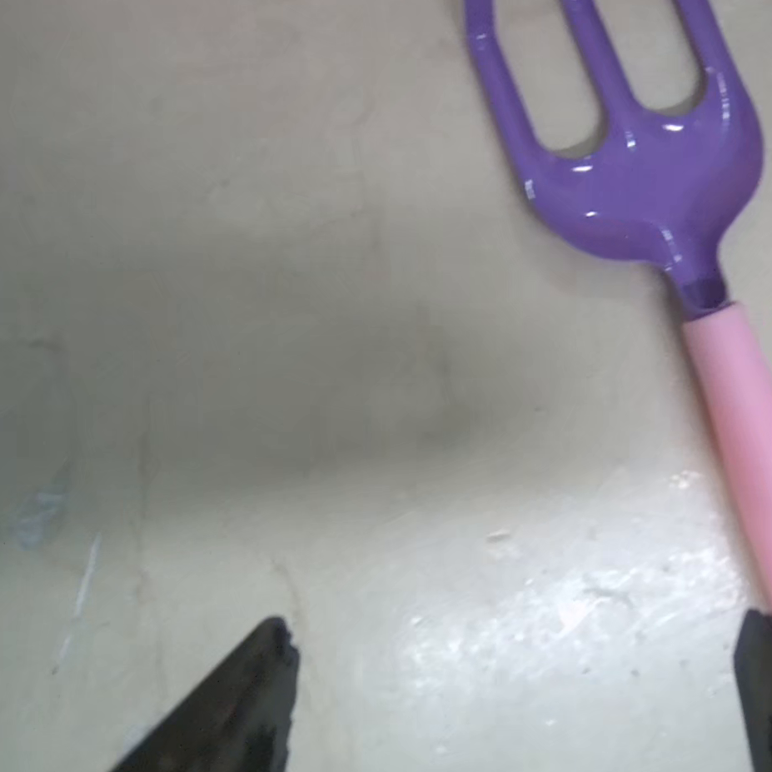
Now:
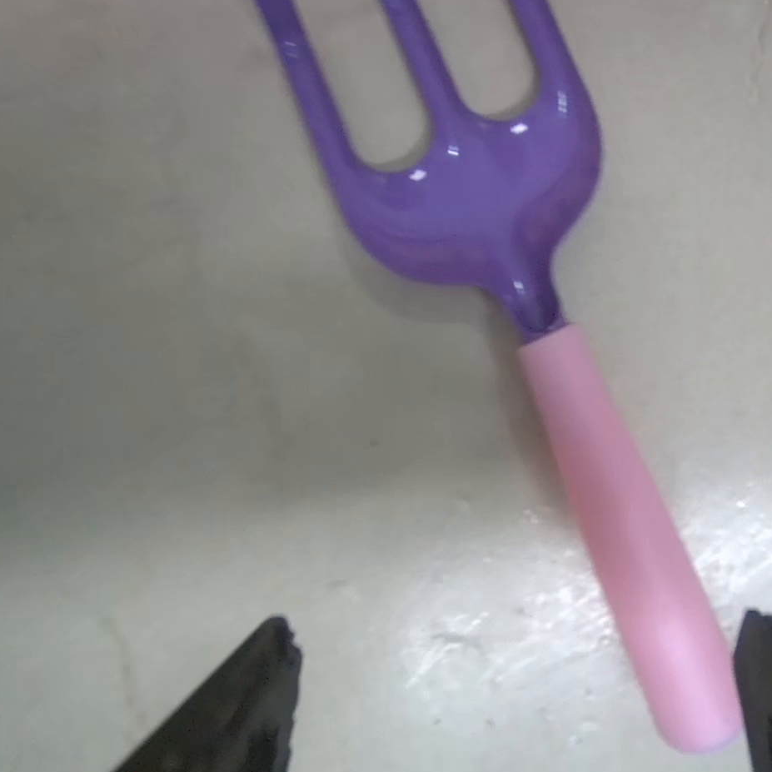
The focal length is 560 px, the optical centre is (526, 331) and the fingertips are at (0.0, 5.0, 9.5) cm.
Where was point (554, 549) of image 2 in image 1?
[699, 512]
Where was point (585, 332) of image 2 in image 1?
[745, 312]
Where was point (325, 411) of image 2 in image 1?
[494, 376]
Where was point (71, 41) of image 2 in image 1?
[270, 23]
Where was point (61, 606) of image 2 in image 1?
[237, 553]
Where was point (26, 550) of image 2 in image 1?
[206, 499]
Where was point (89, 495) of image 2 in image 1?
[268, 449]
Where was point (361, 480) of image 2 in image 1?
[525, 442]
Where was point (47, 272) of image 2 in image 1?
[238, 237]
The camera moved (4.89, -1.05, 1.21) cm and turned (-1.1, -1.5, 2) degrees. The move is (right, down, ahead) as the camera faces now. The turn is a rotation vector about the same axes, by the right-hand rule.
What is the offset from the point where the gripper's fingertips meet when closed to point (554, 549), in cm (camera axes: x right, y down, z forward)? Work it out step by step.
In image 1: (699, 512)
Lens distortion: small
Corrected for the turn = (699, 512) rotated by (1.1, 1.5, -2) degrees = (720, 495)
Shift in x = 720 - 554 = 166 px
Pixels from centre = 720 - 526 = 194 px
Depth = (focal length * move right - pixels from centre * move ahead) / shift = (560 * 4.89 - 194 * 1.21) / 166 = (2738.4 - 234.74) / 166 = 2503.66 / 166 = 15.1 cm
Right of the camera ≈ 0.8 cm
Down from the camera ≈ 5.5 cm
From the fingertips = (right, down, depth) - fingertips = (0.8, 5.5, 15.1) - (0.0, 5.0, 9.5) = (0.8, 0.5, 5.6) cm
If I closed now, would that point be between the fingertips? no
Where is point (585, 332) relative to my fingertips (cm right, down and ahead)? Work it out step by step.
In image 1: (745, 312)
Lens distortion: small
Corrected for the turn = (745, 312) rotated by (1.1, 1.5, -2) degrees = (761, 293)
Shift in x = 761 - 585 = 176 px
Pixels from centre = 761 - 526 = 235 px
Depth = (focal length * move right - pixels from centre * move ahead) / shift = (560 * 4.89 - 235 * 1.21) / 176 = (2738.4 - 284.35) / 176 = 2454.05 / 176 = 13.9 cm
Right of the camera = (x - centre x) * depth / focal length = (585 - 526) * 13.9 / 560 = 1.5 cm
Down from the camera = (y - centre y) * depth / focal length = (332 - 331) * 13.9 / 560 = 0.0 cm
From the fingertips = (right, down, depth) - fingertips = (1.5, 0.0, 13.9) - (0.0, 5.0, 9.5) = (1.5, -5.0, 4.4) cm
If I closed now, would that point be between the fingertips? no
